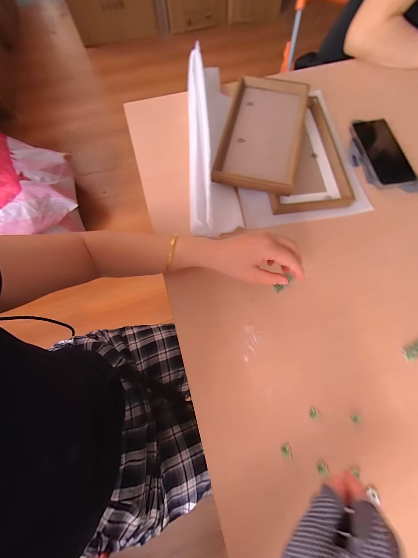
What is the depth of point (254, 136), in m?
0.412
